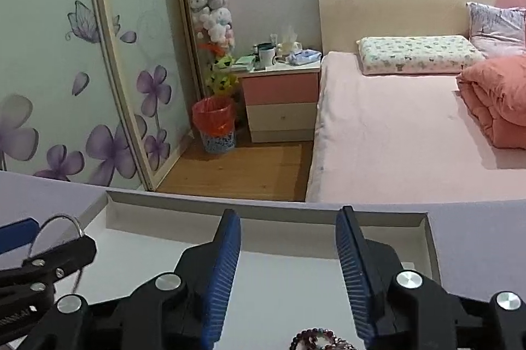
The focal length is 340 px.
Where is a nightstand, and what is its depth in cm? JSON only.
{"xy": [281, 96], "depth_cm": 188.4}
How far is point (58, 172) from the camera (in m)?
1.042
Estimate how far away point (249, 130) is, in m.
2.113
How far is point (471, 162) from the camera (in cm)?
88.0
